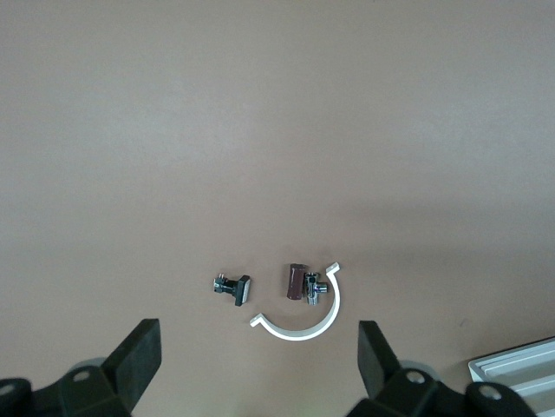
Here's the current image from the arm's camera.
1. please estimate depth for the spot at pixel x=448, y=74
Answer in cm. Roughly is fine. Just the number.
58
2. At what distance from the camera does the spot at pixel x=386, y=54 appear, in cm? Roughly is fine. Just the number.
57
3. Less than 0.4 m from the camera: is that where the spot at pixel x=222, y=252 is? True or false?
false
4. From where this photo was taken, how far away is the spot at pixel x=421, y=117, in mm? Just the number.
588
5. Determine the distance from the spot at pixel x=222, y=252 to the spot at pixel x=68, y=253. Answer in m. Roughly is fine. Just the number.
0.30
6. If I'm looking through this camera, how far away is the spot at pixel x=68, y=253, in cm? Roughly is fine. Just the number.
64
